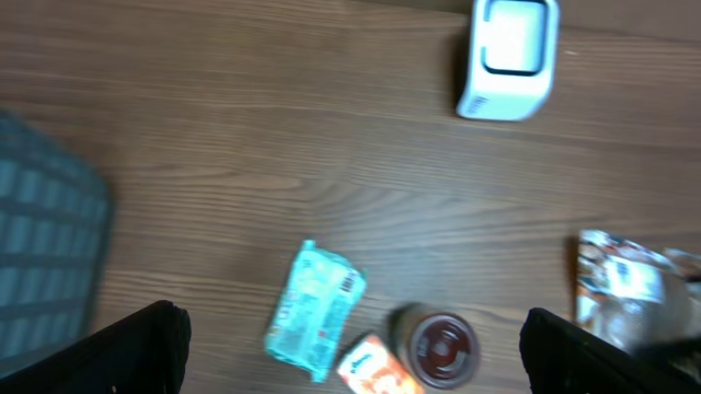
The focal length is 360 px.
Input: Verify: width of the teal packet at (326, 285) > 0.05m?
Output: Yes.
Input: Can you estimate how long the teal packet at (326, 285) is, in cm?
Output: It's about 11.5cm long.
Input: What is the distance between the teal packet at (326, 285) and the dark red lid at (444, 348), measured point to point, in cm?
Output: It's about 13.0cm.
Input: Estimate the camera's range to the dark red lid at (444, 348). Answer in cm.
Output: Maybe 30.3cm.
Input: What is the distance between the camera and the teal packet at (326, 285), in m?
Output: That's 0.370m.
